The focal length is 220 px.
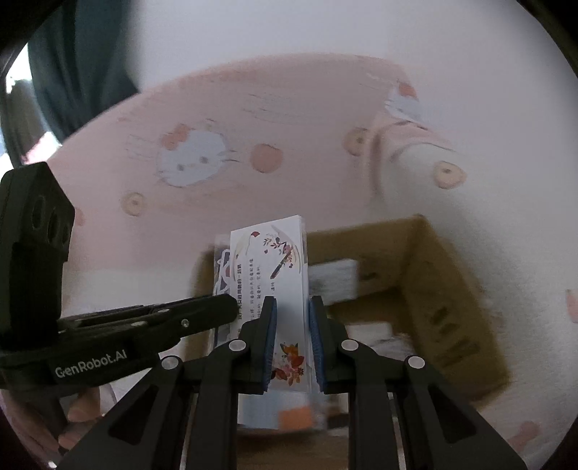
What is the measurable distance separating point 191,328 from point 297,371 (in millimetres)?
66

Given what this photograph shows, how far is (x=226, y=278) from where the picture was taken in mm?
155

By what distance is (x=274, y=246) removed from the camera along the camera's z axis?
0.477ft

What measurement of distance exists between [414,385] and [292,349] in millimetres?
76

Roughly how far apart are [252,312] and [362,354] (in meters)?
0.082

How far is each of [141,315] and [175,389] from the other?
0.069 m

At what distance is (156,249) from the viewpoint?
52.6 cm

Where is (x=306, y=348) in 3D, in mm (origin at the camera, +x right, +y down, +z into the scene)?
(11, 60, 113)

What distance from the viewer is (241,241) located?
159mm

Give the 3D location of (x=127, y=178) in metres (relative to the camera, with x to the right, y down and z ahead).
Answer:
(-0.416, -0.161, 0.455)

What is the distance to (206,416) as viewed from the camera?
0.146 ft

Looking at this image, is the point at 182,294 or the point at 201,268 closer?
the point at 201,268

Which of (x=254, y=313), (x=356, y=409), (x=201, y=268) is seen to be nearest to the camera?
(x=356, y=409)

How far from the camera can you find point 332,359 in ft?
0.240

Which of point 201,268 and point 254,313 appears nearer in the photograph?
point 254,313

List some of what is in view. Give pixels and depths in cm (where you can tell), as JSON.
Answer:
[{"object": "pink cat-print sheet", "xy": [188, 159]}, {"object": "thicker white pack", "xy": [269, 260], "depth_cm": 14.4}, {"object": "dark curtain", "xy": [72, 54]}]

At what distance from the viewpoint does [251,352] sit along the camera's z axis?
0.262 ft

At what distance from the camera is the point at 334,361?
7.3 centimetres
